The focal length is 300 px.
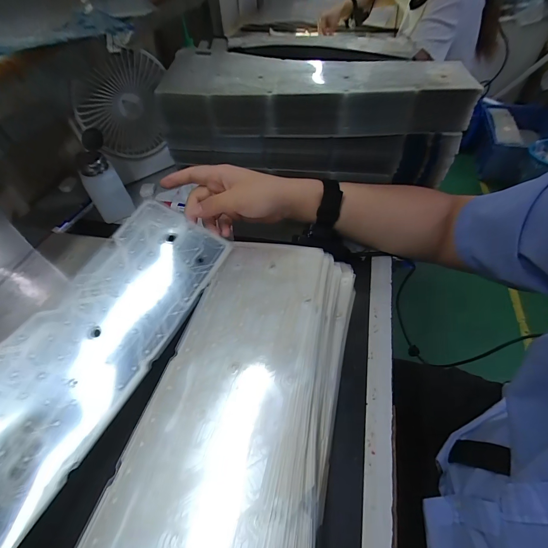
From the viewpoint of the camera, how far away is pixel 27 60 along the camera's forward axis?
0.259 metres

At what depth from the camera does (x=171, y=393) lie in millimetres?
271

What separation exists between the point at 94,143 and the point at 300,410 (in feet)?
1.536

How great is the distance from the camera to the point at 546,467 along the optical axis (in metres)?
0.232

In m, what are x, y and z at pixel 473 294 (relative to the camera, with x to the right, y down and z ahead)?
(0.407, 0.042, 0.607)

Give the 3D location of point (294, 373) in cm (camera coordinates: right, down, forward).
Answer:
(1.9, 9.2, 27.6)

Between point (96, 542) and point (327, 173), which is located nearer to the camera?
point (96, 542)

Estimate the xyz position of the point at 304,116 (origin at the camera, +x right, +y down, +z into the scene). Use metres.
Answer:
(0.042, -0.223, 0.421)

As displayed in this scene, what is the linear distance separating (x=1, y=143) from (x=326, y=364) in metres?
0.638

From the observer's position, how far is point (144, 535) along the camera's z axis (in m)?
0.208

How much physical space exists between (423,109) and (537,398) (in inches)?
13.84

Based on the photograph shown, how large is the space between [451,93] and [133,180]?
52.6cm

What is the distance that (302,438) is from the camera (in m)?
0.246

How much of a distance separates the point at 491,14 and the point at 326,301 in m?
1.217

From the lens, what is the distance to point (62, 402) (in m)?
0.263

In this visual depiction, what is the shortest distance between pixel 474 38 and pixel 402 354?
1030 mm

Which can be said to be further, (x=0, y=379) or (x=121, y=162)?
(x=121, y=162)

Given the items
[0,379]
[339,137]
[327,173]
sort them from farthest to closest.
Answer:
[327,173] → [339,137] → [0,379]

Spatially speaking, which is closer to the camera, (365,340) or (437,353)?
(365,340)

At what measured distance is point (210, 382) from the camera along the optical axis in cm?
27.5

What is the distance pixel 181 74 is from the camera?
44.8cm

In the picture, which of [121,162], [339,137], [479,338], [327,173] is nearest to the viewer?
[339,137]

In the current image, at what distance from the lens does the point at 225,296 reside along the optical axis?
335 millimetres
